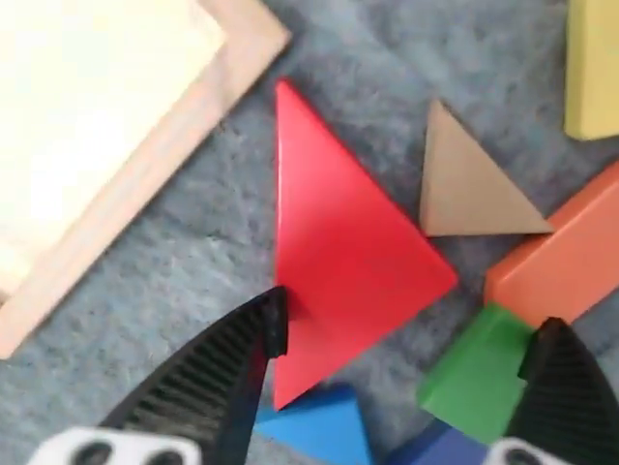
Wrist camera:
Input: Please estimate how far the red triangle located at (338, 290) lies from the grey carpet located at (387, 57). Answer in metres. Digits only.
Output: 0.061
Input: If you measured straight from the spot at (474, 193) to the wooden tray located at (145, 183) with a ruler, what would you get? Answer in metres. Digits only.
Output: 0.084
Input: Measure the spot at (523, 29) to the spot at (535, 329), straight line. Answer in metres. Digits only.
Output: 0.076
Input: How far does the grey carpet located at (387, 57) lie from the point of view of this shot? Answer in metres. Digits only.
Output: 0.106
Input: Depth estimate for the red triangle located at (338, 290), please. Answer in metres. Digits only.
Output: 0.121
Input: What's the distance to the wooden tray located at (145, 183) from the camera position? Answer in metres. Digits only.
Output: 0.113
